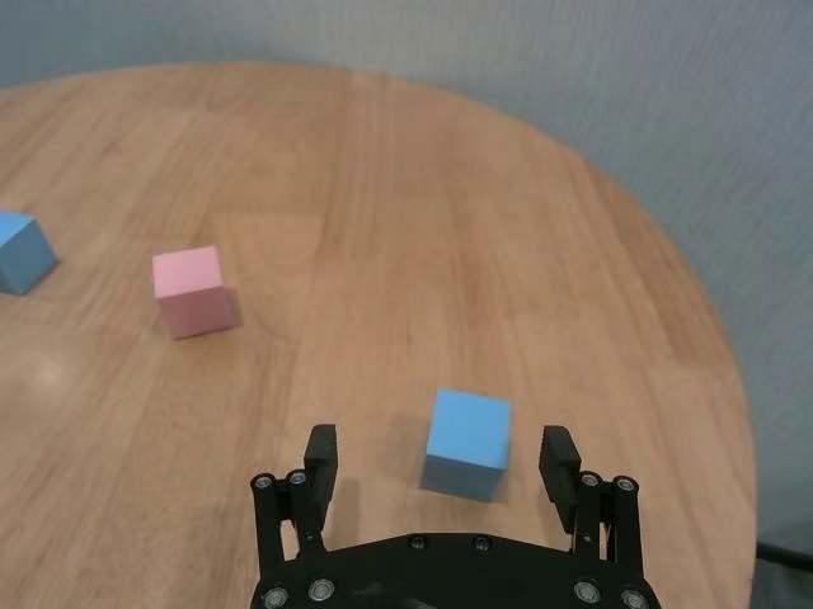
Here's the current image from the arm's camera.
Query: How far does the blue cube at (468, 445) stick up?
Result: Around 3 centimeters.
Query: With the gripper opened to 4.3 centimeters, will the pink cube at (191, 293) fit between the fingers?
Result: Yes.
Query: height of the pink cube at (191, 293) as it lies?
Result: Around 3 centimeters.
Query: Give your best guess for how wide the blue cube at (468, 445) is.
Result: Around 3 centimeters.
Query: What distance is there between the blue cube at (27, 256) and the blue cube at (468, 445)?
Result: Around 25 centimeters.
